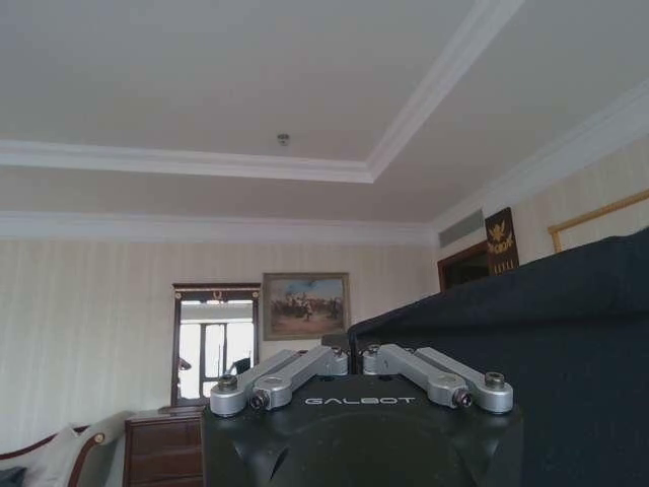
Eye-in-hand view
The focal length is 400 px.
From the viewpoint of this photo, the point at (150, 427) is 2.69 metres away.
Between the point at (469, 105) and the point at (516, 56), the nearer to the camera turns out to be the point at (516, 56).
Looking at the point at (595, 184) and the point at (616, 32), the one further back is the point at (595, 184).
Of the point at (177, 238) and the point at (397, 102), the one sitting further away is the point at (177, 238).
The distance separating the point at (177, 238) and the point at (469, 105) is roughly 2.60 metres.
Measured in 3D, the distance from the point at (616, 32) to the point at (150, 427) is 3.35 metres.
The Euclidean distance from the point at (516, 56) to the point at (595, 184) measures 1.00 metres.
